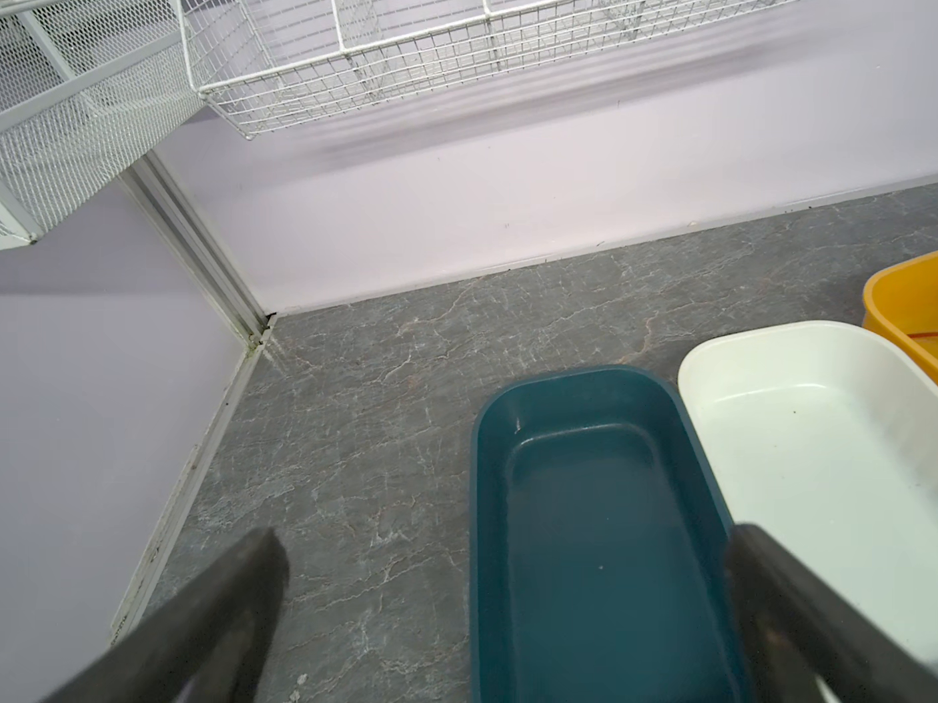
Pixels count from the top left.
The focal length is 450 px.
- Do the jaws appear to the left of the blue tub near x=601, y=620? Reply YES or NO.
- YES.
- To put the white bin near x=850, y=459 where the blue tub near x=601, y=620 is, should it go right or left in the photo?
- Left.
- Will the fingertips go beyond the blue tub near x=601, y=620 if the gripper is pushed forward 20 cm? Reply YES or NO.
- YES.
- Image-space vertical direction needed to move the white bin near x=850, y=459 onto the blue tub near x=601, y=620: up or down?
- Down.
